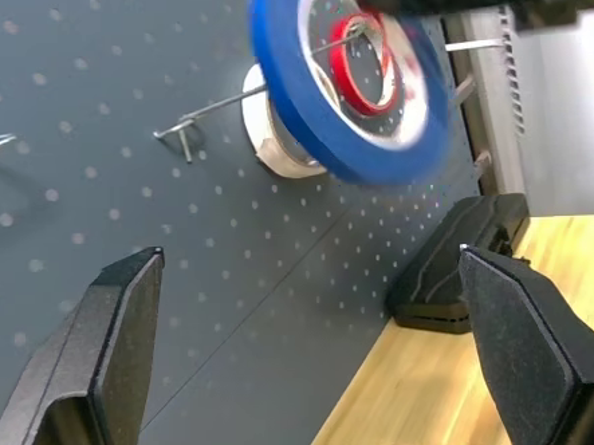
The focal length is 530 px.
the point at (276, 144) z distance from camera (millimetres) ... 357
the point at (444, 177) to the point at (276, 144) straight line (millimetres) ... 335
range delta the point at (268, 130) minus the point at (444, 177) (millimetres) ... -279
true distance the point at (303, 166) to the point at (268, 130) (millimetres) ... 43
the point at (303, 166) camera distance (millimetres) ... 385
